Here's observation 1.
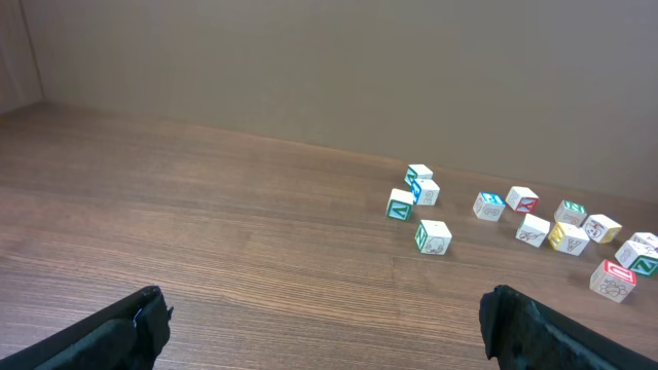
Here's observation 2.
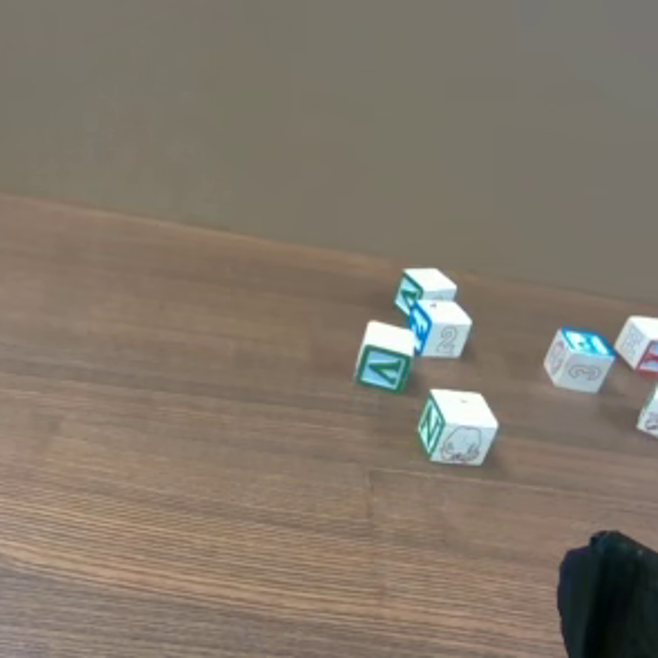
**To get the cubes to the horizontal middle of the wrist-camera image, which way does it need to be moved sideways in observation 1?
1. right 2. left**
2

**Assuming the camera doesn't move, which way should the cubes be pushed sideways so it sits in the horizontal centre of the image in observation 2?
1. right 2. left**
2

